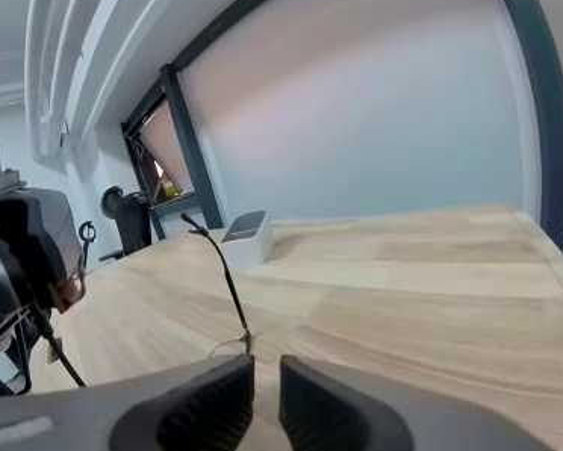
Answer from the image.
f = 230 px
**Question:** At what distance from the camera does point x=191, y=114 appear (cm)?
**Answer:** 136.6 cm.

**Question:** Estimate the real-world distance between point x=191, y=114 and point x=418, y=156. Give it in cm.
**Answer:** 133.2 cm.

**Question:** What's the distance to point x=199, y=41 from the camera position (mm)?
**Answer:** 1070 mm.

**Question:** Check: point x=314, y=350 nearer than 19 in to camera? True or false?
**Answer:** True.

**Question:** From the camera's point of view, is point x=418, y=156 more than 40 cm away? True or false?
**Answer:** True.

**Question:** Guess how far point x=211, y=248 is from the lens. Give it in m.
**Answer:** 0.682 m.

